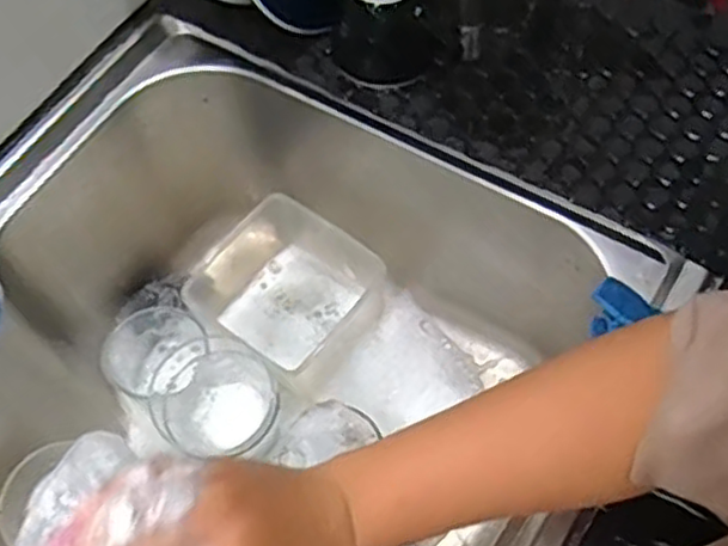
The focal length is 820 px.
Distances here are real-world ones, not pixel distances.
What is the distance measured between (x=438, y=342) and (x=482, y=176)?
211 millimetres

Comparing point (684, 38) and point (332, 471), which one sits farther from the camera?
point (684, 38)

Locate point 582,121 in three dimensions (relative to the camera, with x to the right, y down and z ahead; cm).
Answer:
(16.2, -11.1, 61.5)

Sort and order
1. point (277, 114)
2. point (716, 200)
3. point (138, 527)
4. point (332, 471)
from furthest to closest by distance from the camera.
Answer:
point (277, 114) → point (716, 200) → point (332, 471) → point (138, 527)

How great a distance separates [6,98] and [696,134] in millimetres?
529

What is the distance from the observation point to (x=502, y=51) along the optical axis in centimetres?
65.4

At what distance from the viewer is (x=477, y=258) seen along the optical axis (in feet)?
2.261

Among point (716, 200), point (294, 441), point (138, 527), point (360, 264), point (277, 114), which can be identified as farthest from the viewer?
point (360, 264)

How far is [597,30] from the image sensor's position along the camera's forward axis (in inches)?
25.64

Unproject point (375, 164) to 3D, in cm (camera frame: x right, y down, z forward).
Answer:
(1.0, -8.7, 67.9)

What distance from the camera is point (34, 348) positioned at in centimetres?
64.9

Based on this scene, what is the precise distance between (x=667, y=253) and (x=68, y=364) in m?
0.482

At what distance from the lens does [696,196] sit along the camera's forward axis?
576 millimetres

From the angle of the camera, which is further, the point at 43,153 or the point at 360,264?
the point at 360,264

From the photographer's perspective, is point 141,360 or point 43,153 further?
point 141,360

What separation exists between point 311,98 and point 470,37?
13.0cm

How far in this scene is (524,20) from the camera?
26.02 inches

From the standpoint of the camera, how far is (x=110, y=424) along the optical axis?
722 mm

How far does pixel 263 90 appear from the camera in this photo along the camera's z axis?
0.686 metres

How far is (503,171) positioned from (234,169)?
29.2cm

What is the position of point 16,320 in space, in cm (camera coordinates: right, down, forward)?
(-26.2, 3.8, 62.9)

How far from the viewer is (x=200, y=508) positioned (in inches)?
14.14

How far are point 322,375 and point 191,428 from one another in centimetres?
12.9
